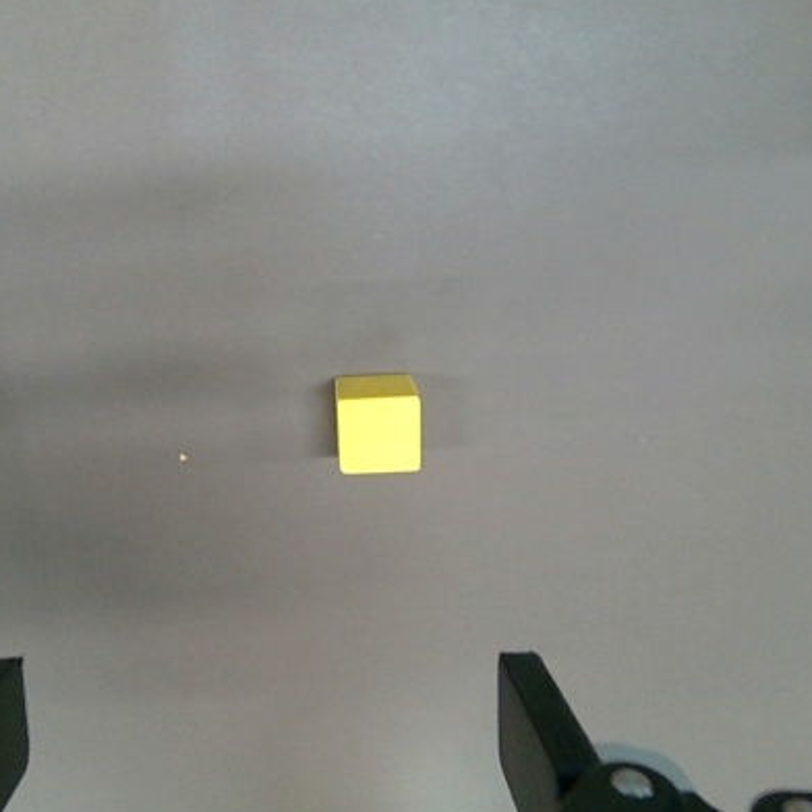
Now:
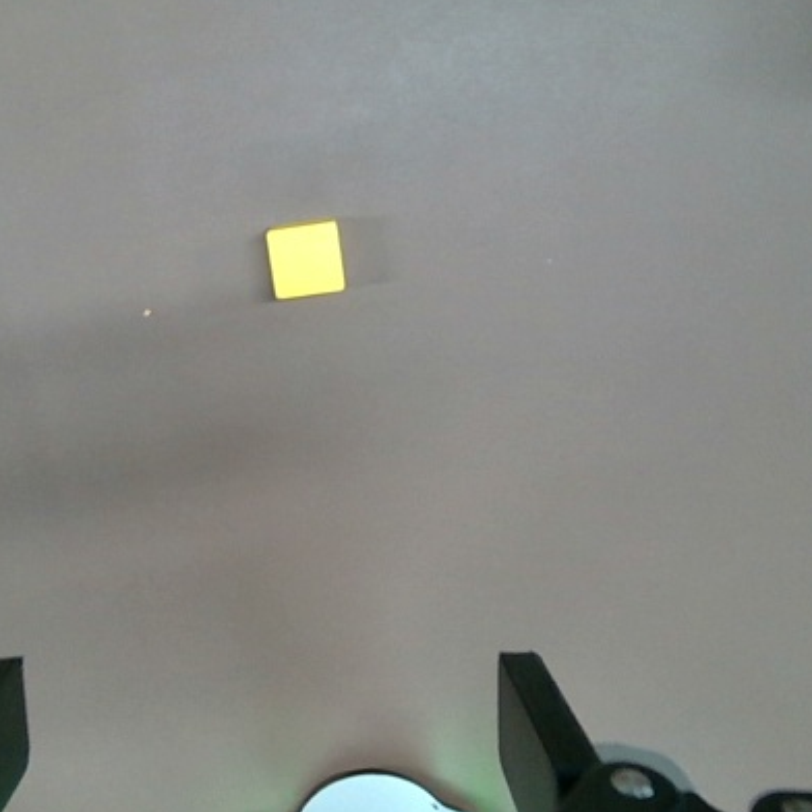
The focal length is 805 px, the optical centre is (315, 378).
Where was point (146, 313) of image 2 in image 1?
[181, 458]
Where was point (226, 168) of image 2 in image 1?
[291, 308]
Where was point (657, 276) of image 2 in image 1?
[756, 464]
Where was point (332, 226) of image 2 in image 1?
[413, 394]
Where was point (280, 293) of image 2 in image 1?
[345, 462]
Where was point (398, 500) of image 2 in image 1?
[441, 670]
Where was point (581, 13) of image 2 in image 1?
[717, 177]
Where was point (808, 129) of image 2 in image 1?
out of view
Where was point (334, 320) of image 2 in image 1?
[394, 481]
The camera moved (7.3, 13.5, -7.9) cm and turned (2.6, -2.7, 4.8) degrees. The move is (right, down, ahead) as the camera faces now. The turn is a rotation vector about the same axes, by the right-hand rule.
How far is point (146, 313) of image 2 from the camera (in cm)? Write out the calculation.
Match in image 1: (181, 458)
Lens distortion: small
Corrected for the turn = (181, 458) rotated by (-2.6, 2.7, -4.8) degrees = (228, 504)
Shift in y = 504 - 313 = 191 px
Pixels from centre = 504 - 378 = 126 px
Depth = (focal length × move down - pixels from centre × move ahead) / shift = (805 × 13.5 - 126 × (-7.9)) / 191 = (10867.5 - (-995.4)) / 191 = 11862.9 / 191 = 62.1 cm
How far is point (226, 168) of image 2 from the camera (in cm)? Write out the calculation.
Match in image 1: (291, 308)
Lens distortion: small
Corrected for the turn = (291, 308) rotated by (-2.6, 2.7, -4.8) degrees = (325, 345)
Shift in y = 345 - 168 = 177 px
Pixels from centre = 345 - 378 = -33 px
Depth = (focal length × move down - pixels from centre × move ahead) / shift = (805 × 13.5 - (-33) × (-7.9)) / 177 = (10867.5 - 260.7) / 177 = 10606.8 / 177 = 59.9 cm
